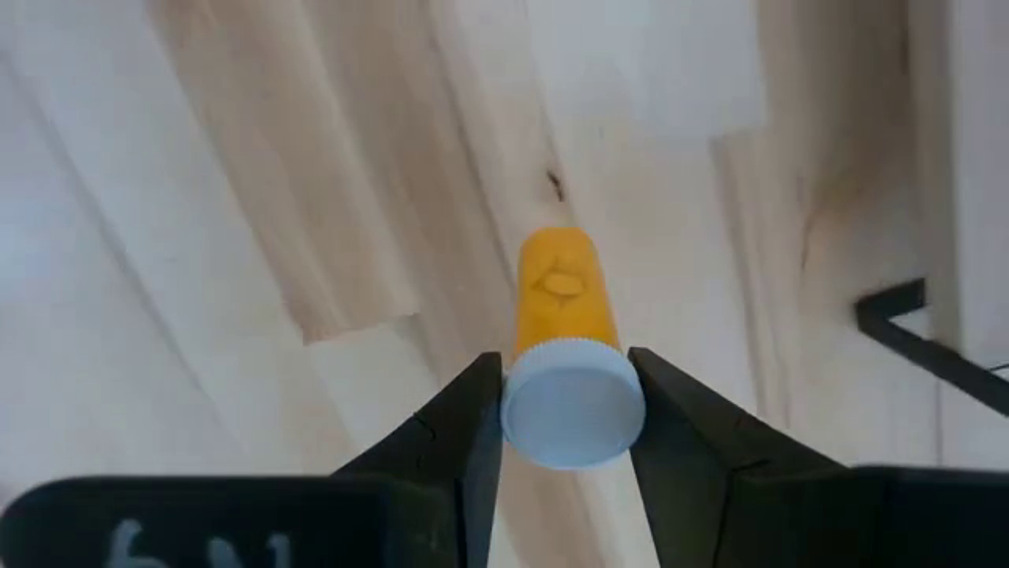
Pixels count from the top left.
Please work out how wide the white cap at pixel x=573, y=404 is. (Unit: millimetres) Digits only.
25
